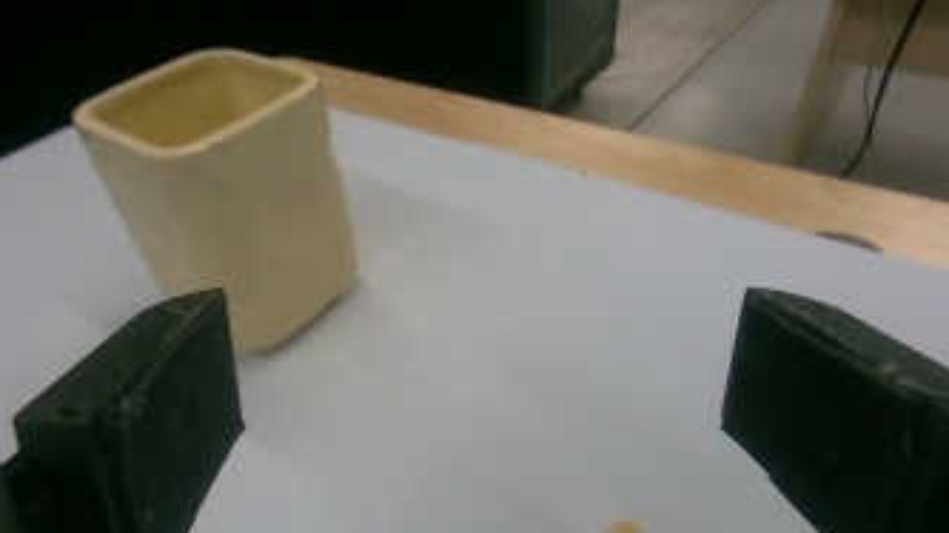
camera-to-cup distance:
244 mm
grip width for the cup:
96 mm
